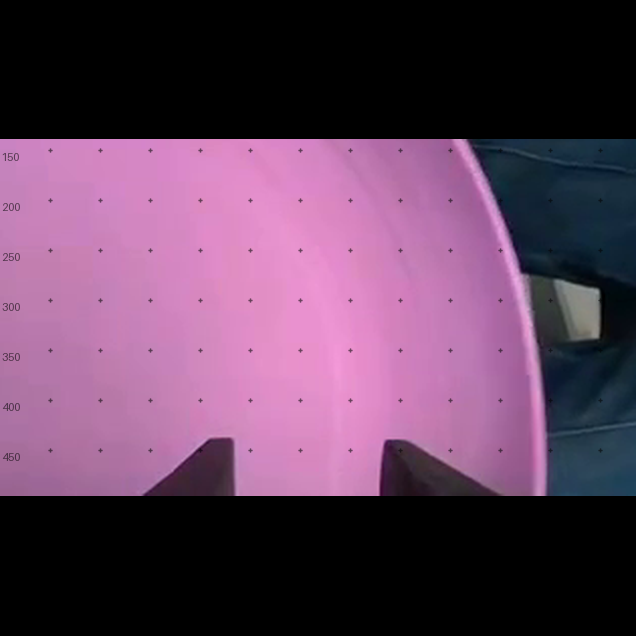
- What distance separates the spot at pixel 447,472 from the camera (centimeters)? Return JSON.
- {"answer_cm": 9.1}
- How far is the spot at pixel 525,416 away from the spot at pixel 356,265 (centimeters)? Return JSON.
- {"answer_cm": 4.7}
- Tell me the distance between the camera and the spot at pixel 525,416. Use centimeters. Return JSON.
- {"answer_cm": 14.1}
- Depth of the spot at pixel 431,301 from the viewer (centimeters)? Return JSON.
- {"answer_cm": 14.5}
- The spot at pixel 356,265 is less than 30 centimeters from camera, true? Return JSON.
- {"answer": true}
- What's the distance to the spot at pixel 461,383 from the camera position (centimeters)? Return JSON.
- {"answer_cm": 14.4}
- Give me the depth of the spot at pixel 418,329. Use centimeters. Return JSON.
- {"answer_cm": 14.6}
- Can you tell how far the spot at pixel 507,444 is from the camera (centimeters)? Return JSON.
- {"answer_cm": 14.1}
